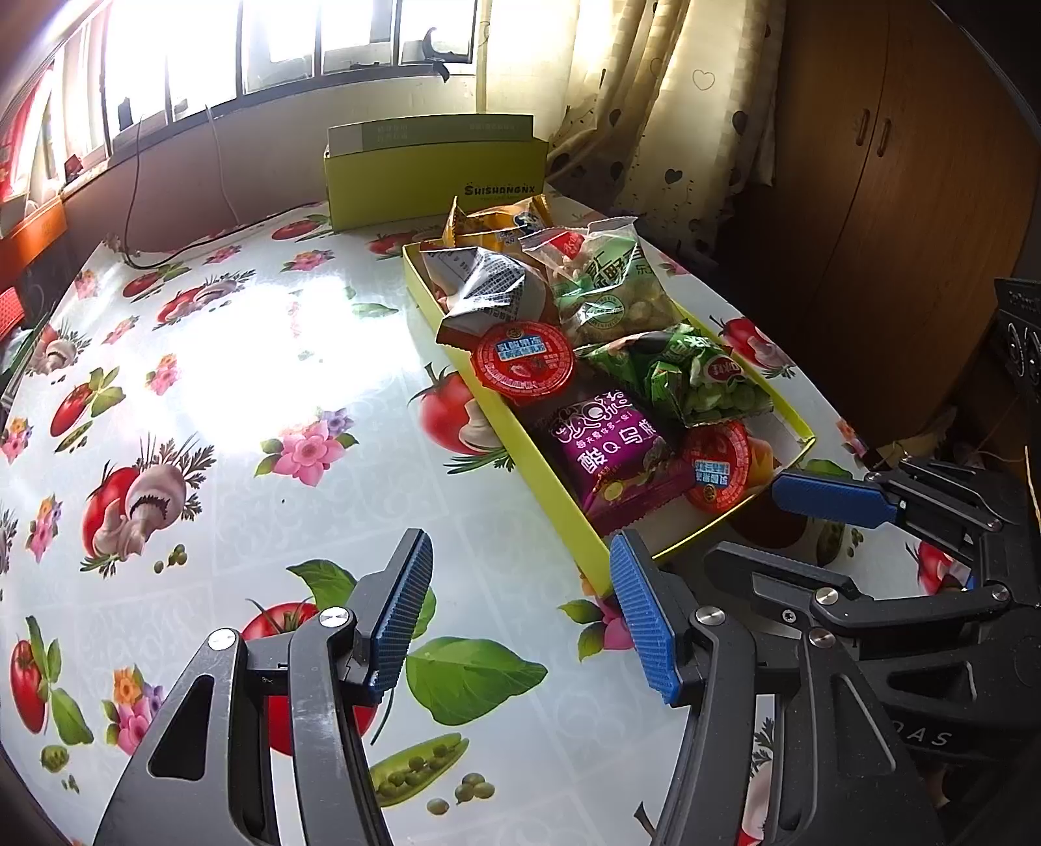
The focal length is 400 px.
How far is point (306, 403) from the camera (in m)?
0.214
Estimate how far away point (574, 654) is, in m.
0.141
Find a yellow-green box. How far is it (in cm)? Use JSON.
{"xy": [670, 527], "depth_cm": 17.8}
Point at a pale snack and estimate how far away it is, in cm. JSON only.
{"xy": [609, 295], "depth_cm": 19.8}
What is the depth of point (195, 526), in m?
0.154
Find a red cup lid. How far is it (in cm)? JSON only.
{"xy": [522, 359], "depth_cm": 18.2}
